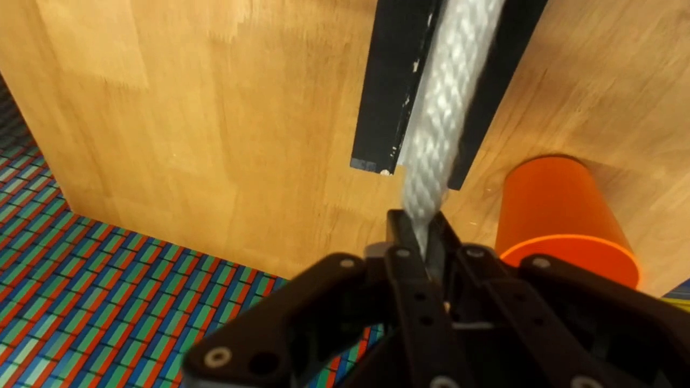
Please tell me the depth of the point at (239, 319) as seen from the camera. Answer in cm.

9.6 centimetres or so.

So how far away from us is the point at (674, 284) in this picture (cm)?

About 32.9 centimetres from the camera.

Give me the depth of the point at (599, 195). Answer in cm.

The depth is 24.7 centimetres.

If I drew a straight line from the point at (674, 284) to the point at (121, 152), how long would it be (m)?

Roughly 0.507 metres in a straight line.

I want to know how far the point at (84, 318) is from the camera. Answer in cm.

About 70.1 centimetres.

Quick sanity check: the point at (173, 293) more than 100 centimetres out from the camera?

No

